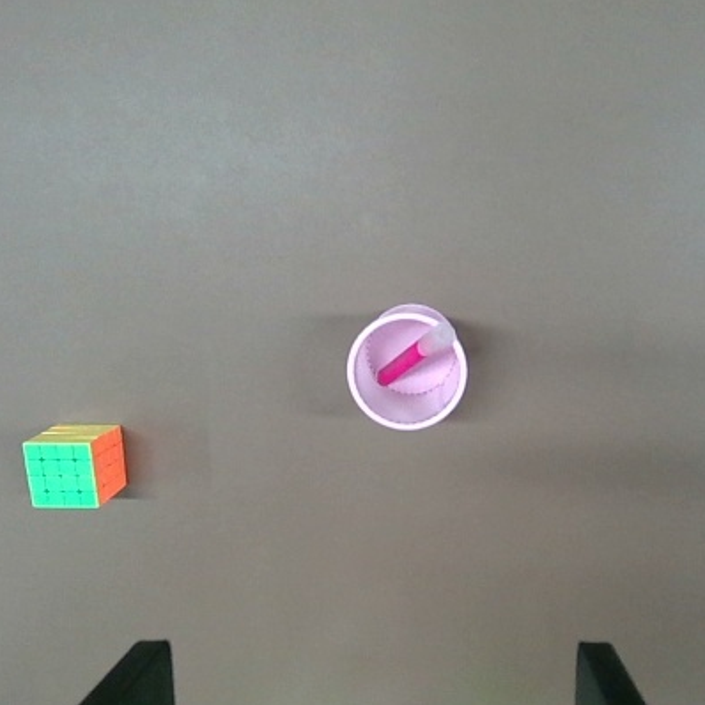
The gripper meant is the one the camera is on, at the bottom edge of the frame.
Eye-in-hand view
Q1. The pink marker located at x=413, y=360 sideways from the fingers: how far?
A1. Right 0.5 cm.

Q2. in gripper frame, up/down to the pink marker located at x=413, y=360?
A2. Up 8.0 cm.

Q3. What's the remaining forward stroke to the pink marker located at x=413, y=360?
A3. 40.2 cm.

